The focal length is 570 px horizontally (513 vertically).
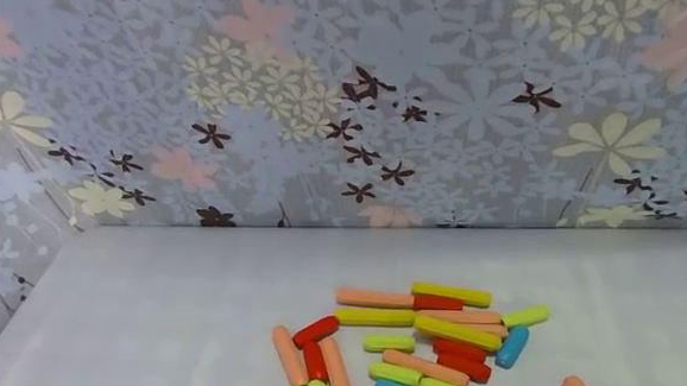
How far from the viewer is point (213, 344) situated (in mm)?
589

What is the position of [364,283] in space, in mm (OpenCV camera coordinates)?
(24, 116, 649)

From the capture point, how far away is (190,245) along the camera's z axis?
0.754 metres

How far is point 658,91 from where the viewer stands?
0.503 metres

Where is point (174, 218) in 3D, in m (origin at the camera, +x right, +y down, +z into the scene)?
(-0.228, 0.039, 0.777)

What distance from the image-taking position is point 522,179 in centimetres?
63.5

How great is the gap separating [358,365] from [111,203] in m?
0.420

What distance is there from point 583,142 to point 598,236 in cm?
19.6

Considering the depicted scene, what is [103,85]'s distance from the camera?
0.600 metres

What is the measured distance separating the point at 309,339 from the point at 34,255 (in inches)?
15.70

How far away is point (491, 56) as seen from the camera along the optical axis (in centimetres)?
48.6

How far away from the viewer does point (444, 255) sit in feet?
2.265

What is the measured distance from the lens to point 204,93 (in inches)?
23.02

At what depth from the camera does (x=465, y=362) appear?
540 millimetres

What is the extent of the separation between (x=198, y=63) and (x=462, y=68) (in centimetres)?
24.0

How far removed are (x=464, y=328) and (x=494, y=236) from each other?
197mm

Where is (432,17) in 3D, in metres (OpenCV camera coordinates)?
(0.069, -0.148, 0.466)
